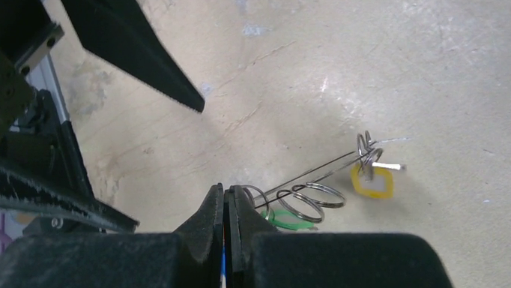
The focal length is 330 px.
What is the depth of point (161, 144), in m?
0.33
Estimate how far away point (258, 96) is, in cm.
27.7
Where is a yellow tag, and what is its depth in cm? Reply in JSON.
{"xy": [376, 189], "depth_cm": 21.8}
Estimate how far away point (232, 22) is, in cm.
30.6
